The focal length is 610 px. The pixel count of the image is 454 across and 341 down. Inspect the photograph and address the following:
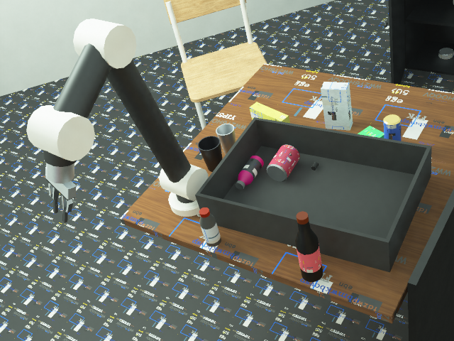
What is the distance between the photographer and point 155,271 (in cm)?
285.6

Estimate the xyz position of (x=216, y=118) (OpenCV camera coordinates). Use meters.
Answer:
(-0.040, -0.198, 2.333)

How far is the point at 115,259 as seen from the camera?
2.97 meters

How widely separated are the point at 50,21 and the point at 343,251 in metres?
3.22

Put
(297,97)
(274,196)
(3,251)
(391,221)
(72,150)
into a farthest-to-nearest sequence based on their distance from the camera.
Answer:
(3,251)
(297,97)
(274,196)
(391,221)
(72,150)

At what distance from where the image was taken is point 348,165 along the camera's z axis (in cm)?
197.7

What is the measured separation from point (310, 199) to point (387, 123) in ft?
1.11

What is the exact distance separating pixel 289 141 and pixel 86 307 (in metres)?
1.33

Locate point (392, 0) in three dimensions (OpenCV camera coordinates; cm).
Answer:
(84.3, -86.5, 307.9)

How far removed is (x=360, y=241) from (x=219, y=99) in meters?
2.36

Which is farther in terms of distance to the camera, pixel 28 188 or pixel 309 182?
pixel 28 188

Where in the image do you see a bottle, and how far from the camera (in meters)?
(249, 172), 1.984 meters

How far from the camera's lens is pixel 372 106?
2.19 meters

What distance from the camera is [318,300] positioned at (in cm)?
254.6

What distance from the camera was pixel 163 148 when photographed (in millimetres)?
1772

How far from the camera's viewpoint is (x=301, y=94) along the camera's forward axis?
2341mm

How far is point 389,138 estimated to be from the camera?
192.7cm

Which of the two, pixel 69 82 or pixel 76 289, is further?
pixel 76 289
